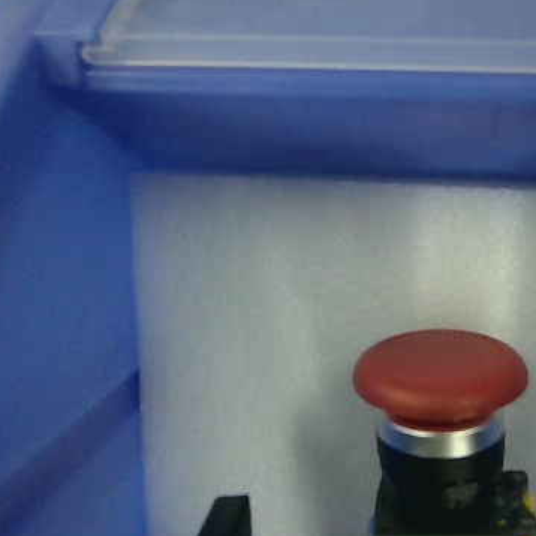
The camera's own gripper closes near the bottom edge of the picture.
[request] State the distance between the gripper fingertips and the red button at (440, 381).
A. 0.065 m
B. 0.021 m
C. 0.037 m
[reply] C
